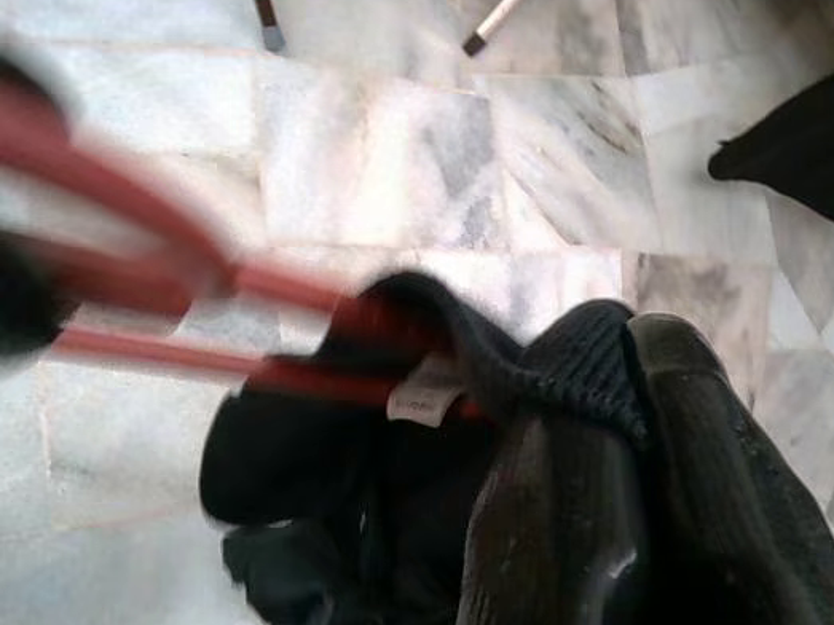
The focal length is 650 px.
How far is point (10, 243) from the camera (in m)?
0.097
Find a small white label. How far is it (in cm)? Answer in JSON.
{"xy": [423, 399], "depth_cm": 13.0}
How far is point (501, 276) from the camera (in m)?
0.964
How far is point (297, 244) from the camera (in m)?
0.832
